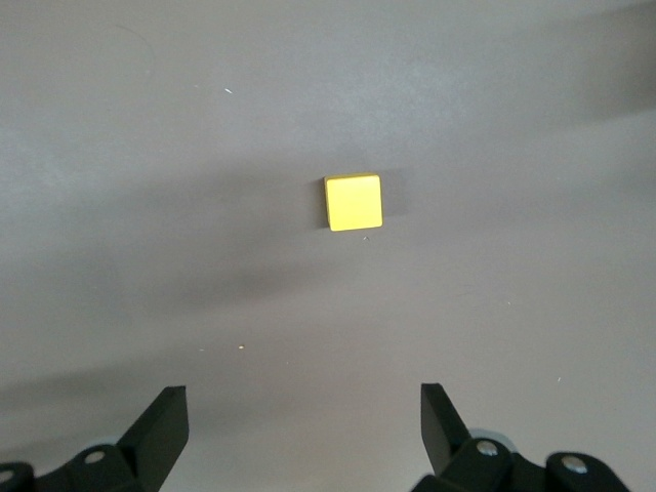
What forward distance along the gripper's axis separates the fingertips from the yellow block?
22.1 centimeters.
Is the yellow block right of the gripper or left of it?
My answer: right.
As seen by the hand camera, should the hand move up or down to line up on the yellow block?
Head up to aim at the yellow block.
